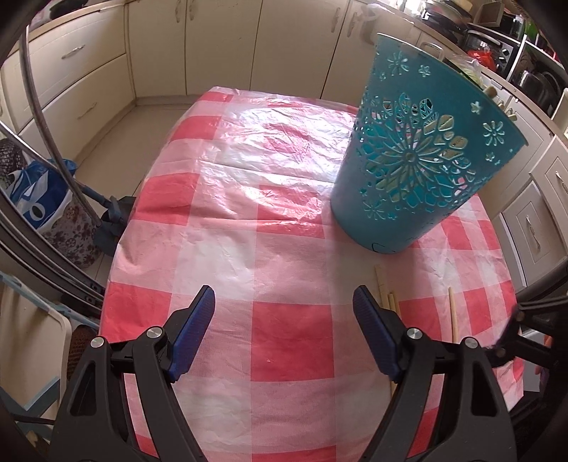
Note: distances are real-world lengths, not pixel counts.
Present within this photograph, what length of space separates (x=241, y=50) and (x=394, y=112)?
107.9 centimetres

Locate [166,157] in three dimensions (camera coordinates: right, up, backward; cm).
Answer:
(-12.2, 7.7, -19.8)

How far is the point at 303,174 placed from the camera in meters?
0.22

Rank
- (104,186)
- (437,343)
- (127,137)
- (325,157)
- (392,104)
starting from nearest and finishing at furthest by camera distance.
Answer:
1. (437,343)
2. (392,104)
3. (325,157)
4. (104,186)
5. (127,137)

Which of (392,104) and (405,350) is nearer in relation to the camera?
(405,350)

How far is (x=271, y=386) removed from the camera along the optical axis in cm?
11.4

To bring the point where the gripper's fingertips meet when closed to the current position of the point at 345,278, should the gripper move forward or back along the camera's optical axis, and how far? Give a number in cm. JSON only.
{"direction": "forward", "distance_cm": 3.6}

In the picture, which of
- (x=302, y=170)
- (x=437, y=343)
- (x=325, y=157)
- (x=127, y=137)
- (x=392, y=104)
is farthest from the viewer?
(x=127, y=137)

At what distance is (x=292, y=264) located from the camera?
0.16 metres

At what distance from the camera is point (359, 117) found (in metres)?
0.14

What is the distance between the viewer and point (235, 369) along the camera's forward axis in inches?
4.54

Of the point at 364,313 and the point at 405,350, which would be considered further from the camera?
the point at 364,313

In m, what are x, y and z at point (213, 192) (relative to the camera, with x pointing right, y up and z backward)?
(-0.061, 0.034, -0.184)

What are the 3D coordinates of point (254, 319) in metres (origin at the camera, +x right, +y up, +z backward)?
(-0.019, -0.059, -0.136)

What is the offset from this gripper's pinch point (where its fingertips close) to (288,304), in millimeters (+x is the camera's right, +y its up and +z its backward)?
(4, -16, -16)

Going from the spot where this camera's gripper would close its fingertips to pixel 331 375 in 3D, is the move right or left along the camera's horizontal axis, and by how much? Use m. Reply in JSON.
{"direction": "right", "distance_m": 0.034}

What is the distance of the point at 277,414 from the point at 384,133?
18.7 centimetres

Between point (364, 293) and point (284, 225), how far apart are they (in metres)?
0.09

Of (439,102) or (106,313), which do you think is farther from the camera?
(106,313)

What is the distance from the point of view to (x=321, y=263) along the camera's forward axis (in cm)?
17.0

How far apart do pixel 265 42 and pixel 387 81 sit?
103.2 cm

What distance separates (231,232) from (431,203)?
14.7 cm

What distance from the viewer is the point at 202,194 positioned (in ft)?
0.59

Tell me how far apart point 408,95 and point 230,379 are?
0.19 meters

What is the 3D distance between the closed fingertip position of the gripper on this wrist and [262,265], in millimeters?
33

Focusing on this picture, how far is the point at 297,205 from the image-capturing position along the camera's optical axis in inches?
7.70

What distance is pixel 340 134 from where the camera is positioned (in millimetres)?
283
